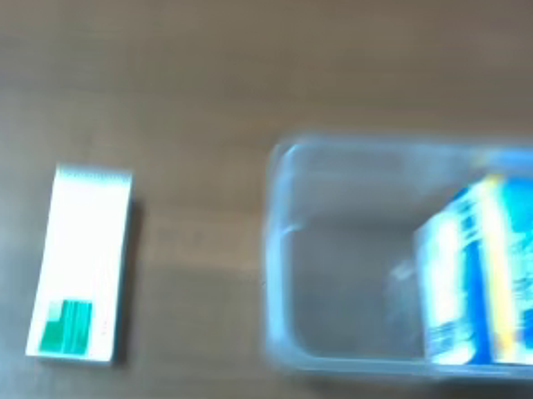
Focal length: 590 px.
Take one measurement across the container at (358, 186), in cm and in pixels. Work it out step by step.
Real size ≈ 13.3 cm
Opposite edges: (522, 379), (532, 147)
Apparent size = √((532 - 522)² + (379 - 147)²) = 232 px
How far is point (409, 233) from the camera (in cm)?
42.4
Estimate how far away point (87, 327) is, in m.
0.364
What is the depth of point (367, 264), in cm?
41.4
